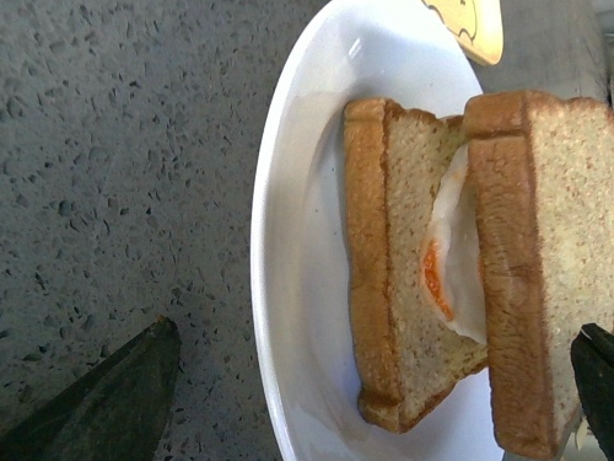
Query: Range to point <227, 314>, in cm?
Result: around 13.2 centimeters
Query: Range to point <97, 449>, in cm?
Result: around 7.3 centimeters
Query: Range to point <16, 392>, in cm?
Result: around 9.1 centimeters
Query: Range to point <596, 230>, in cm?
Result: around 18.8 centimeters
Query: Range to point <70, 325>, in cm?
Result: around 10.0 centimeters
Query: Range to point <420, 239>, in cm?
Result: around 17.5 centimeters
